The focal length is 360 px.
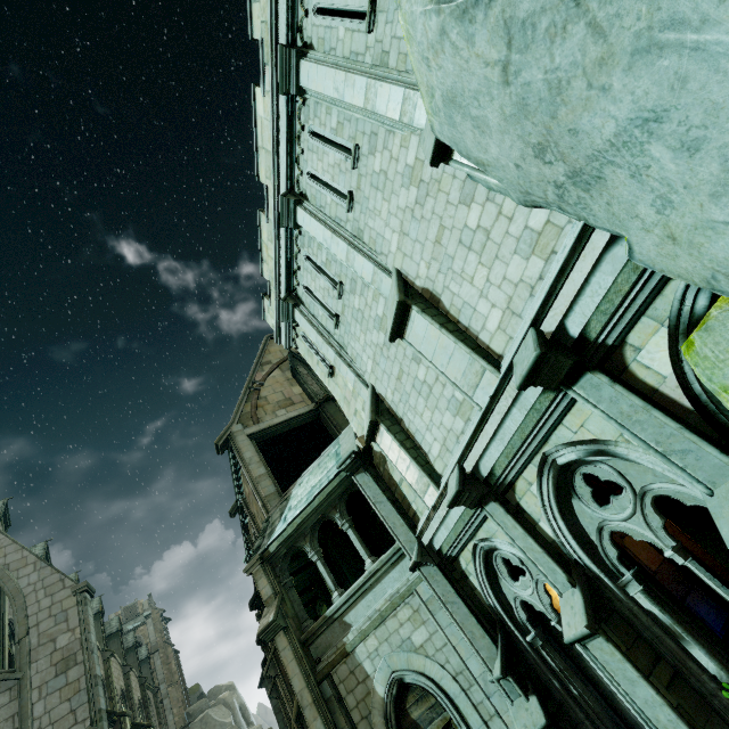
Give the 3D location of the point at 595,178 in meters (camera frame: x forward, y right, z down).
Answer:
(3.33, 2.11, -1.70)

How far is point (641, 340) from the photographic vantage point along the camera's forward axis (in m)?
4.21

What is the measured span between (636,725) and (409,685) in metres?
4.45

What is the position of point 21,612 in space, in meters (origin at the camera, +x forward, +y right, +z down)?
(13.97, -13.16, 9.49)

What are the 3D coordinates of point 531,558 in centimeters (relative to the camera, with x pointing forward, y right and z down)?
(625, 286, 333)

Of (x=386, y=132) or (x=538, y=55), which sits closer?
(x=538, y=55)

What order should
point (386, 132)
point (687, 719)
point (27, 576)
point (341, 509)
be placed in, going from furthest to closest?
point (27, 576) > point (341, 509) > point (386, 132) > point (687, 719)

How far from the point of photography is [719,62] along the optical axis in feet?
7.10

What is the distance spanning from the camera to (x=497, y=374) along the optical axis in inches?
220

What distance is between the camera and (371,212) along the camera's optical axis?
26.3 feet

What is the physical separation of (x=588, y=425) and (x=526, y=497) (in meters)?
1.95

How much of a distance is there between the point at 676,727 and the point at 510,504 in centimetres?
315

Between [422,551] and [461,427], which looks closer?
[461,427]

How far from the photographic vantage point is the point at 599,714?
22.0 ft

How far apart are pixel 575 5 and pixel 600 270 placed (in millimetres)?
2494

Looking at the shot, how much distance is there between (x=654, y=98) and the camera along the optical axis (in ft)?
8.21

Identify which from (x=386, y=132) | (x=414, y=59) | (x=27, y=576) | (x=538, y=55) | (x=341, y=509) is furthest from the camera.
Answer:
(x=27, y=576)

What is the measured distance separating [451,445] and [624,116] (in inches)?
233

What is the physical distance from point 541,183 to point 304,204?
25.2 feet

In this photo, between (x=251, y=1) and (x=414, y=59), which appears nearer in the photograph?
(x=414, y=59)

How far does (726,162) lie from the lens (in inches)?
96.3

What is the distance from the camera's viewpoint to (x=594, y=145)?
3.06 metres

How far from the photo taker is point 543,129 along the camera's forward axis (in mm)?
3271
